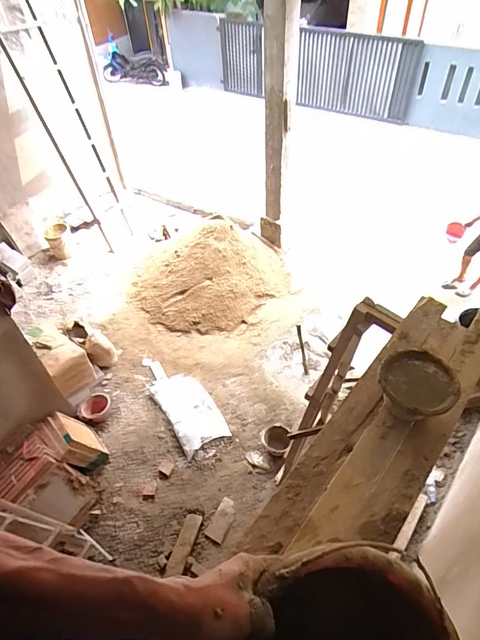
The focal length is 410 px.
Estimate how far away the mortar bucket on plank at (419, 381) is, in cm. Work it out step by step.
Endpoints: (379, 385), (459, 385)
True size ≈ 27.8 cm
Size in the image = 459 - 379 = 80 px
Distance = focal length * true size / size in the image = 410 * 27.8 / 80 = 142.5 cm
